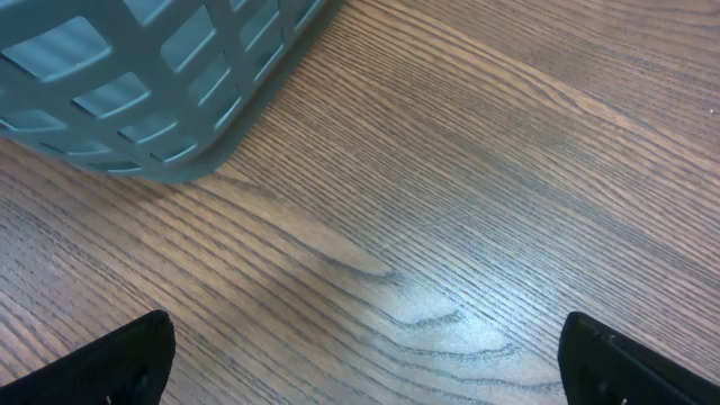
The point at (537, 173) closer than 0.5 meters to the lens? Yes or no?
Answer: Yes
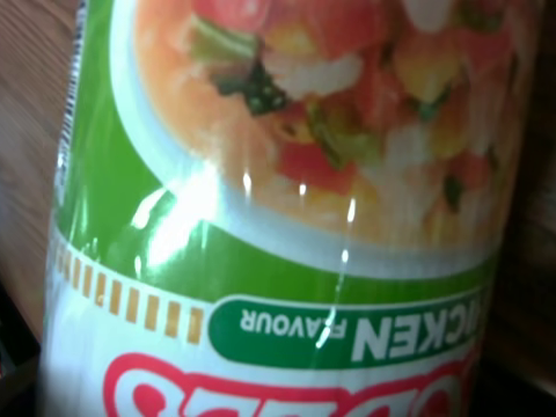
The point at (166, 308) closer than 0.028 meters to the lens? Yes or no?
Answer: No
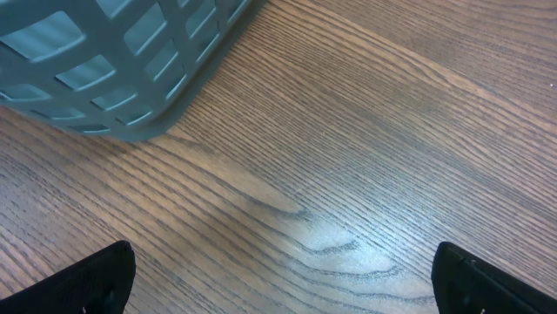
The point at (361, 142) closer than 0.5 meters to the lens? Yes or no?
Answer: Yes
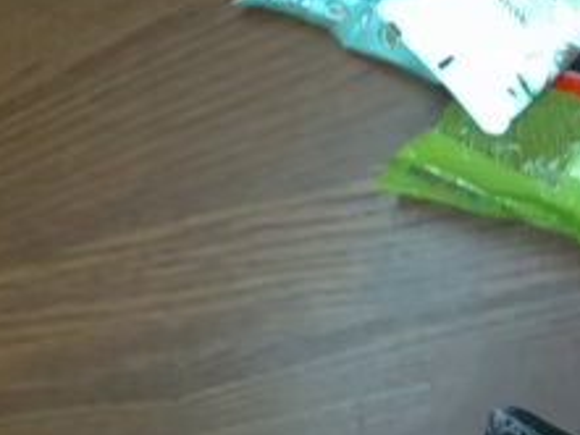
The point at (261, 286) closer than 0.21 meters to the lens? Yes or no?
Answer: No
